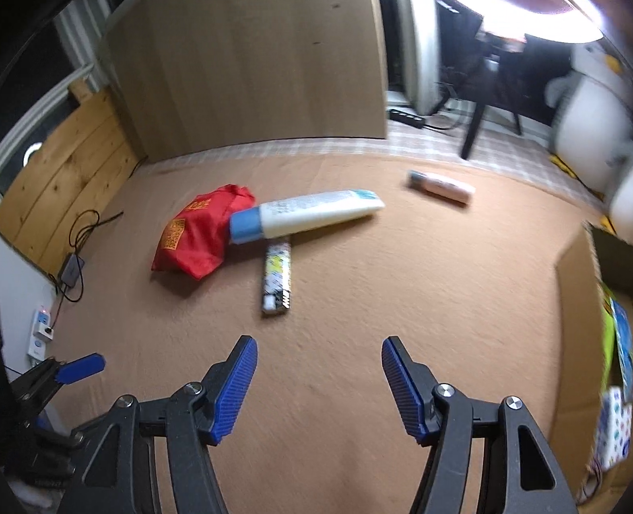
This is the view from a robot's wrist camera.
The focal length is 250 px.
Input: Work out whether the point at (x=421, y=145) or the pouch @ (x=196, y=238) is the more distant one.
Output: point at (x=421, y=145)
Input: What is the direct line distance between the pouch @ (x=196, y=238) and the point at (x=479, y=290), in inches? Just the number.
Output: 10.6
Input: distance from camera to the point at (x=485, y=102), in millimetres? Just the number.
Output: 222
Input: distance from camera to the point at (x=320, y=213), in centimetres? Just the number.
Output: 22.3
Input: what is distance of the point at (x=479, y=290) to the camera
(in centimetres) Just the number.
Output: 17.8
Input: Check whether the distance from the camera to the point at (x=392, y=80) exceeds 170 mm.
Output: yes
